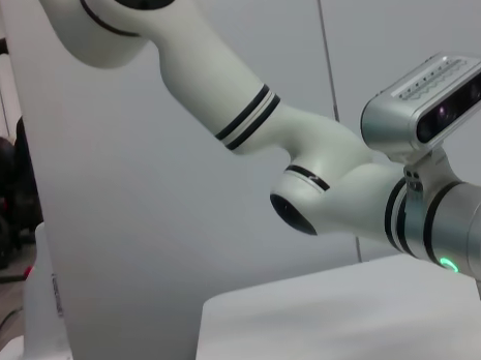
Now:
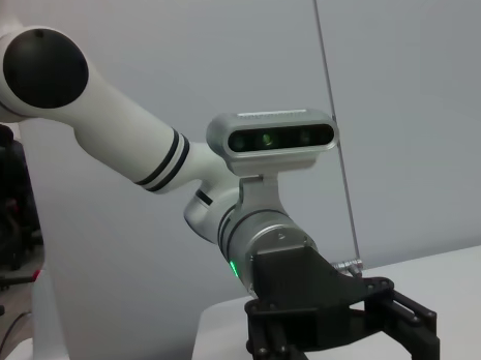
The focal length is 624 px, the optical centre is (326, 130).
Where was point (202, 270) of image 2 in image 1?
[204, 262]
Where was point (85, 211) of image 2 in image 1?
[88, 203]
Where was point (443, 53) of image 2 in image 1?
[444, 50]
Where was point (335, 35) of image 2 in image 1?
[338, 31]
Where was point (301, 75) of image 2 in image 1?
[304, 69]
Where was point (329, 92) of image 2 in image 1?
[332, 87]
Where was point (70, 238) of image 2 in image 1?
[74, 230]
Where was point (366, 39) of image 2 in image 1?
[369, 35]
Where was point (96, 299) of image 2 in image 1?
[99, 291]
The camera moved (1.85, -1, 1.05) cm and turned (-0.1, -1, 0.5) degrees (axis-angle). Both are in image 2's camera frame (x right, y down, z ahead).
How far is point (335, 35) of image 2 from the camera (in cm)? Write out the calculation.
Match in image 1: (338, 31)
Lens distortion: small
Without the rotation = (338, 31) rotated by (0.1, 1, -0.5) degrees = (348, 30)
Parallax in x = 348 - 335 = 13 px
Pixels from centre = 348 - 326 = 22 px
Depth = (focal length * move right - pixels from centre * move ahead) / parallax = (624 * 1.85 - 22 * 1.05) / 13 = (1154.4 - 23.1) / 13 = 1131.3 / 13 = 87.0 cm
